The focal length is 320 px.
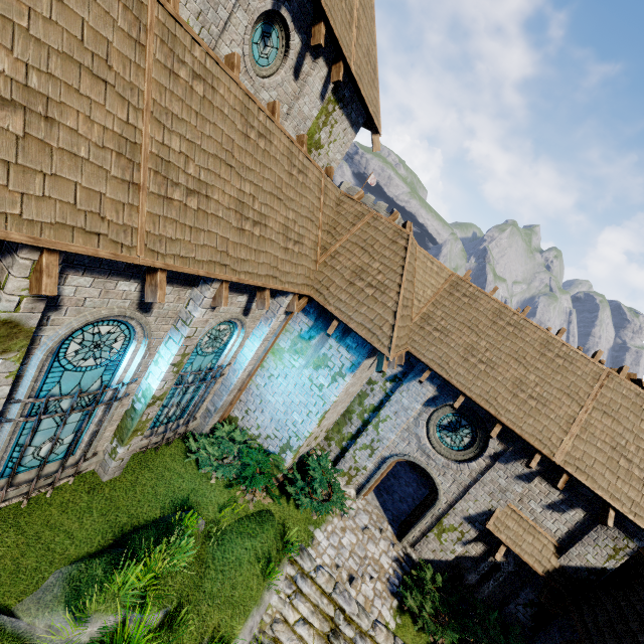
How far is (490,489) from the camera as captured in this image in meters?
10.6

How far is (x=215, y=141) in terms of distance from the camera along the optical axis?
19.1ft

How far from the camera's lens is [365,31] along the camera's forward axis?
10.5 metres

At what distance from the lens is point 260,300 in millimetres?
7836

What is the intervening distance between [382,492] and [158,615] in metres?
9.84

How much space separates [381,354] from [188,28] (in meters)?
7.62

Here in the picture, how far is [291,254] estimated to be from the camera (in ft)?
28.0

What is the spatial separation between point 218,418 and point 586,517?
38.4ft

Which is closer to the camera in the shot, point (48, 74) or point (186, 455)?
point (48, 74)

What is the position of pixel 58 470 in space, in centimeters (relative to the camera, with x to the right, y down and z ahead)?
(-549, 310, 672)

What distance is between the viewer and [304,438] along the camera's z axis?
1022 cm

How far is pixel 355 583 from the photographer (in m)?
9.52

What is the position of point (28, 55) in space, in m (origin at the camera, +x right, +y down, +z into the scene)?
(-3.04, -2.75, 3.33)

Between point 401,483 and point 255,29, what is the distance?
17252 mm

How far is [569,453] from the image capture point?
967 centimetres

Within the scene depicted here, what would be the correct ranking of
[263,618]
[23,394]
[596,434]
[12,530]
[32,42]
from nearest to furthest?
[32,42], [23,394], [12,530], [263,618], [596,434]

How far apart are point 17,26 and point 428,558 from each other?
1553 cm

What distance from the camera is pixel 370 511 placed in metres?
12.3

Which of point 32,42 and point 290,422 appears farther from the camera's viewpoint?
point 290,422

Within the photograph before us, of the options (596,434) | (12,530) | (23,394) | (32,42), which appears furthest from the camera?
(596,434)

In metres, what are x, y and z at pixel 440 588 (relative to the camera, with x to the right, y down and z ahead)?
(3.76, 8.46, 10.23)

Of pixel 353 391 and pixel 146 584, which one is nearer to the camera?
pixel 146 584

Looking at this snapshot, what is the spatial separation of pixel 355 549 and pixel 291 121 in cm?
1360
